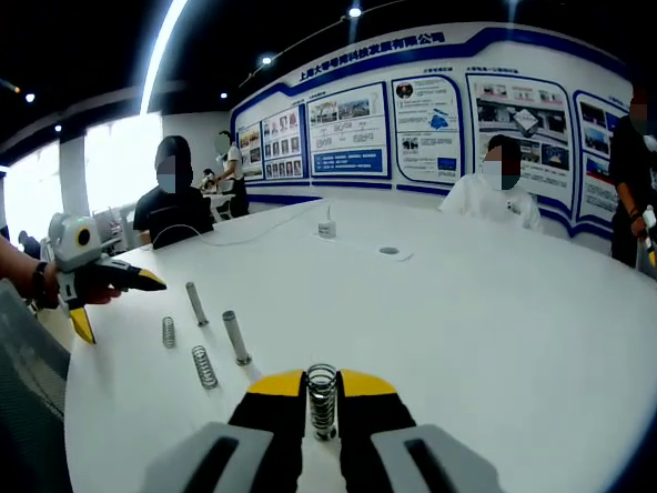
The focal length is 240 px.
Identify whichever of the spring at [321, 401] and pixel [222, 293] lies farther from the camera.
Pixel [222, 293].

Identify whichever of pixel [334, 177] and pixel [461, 128] lies farther from the camera.
Pixel [334, 177].

Identify whichever of pixel [316, 264] and pixel [426, 164] lies farther from the camera.
Pixel [426, 164].

Identify whichever of pixel [342, 360] and pixel [351, 134] lies farther from the camera.
Pixel [351, 134].

